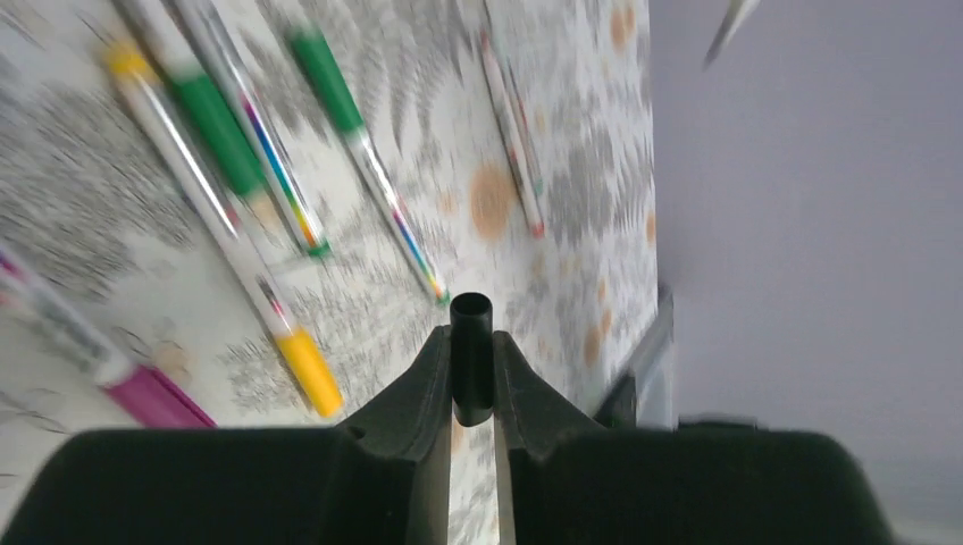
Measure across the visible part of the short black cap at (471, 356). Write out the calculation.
Real span ≈ 3.7 cm
Opposite edges: (471, 292), (471, 426)
Span in the image = 426 − 292 = 134 px
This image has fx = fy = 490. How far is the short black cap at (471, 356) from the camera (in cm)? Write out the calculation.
Distance from the camera = focal length × real span / span in the image = 490 × 3.7 / 134 = 13.5 cm
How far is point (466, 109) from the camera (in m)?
0.275
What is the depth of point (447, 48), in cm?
25.8
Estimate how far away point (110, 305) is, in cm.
14.1
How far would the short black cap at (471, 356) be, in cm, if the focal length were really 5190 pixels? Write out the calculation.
Distance from the camera = focal length × real span / span in the image = 5190 × 3.7 / 134 = 143.3 cm
